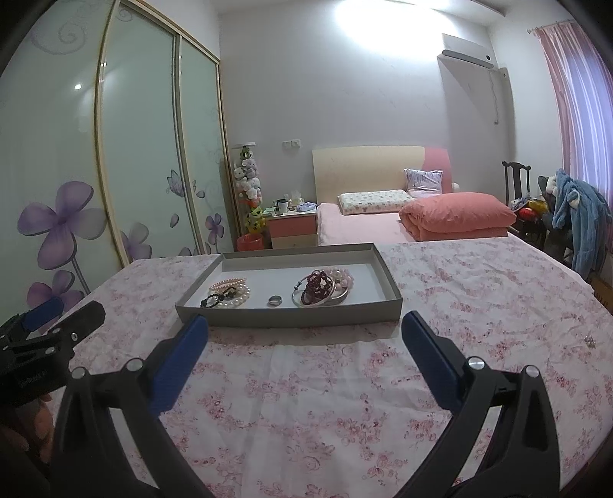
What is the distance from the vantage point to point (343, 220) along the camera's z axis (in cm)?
182.5

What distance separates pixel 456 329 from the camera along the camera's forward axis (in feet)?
0.817

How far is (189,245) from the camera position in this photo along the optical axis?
1.583m

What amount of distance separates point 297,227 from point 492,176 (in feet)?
8.172

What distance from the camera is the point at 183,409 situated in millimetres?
181

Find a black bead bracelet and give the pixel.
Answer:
(217, 299)

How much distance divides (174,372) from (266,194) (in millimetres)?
2445

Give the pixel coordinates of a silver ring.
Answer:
(275, 300)

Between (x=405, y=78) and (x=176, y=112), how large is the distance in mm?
2239

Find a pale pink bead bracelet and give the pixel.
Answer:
(342, 277)

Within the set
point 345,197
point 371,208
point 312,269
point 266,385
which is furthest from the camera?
point 345,197

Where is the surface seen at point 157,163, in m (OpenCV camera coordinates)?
(-0.935, -0.545, 1.201)

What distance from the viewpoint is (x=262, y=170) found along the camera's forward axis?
2.317 metres

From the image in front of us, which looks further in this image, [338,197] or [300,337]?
[338,197]

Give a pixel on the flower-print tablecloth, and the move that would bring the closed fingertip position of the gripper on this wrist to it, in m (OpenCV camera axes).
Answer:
(307, 402), offset (0.000, 0.112, 0.065)

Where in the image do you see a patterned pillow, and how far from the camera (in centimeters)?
(374, 201), 192.4 centimeters

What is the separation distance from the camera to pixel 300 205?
87.74 inches

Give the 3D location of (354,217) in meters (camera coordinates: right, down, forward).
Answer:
(0.399, -0.263, 1.862)

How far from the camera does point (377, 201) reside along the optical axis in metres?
1.913

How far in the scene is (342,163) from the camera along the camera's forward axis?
7.204 feet

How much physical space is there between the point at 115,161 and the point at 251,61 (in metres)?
1.918

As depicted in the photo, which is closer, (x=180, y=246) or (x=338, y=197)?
(x=180, y=246)

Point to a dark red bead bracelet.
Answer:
(316, 287)
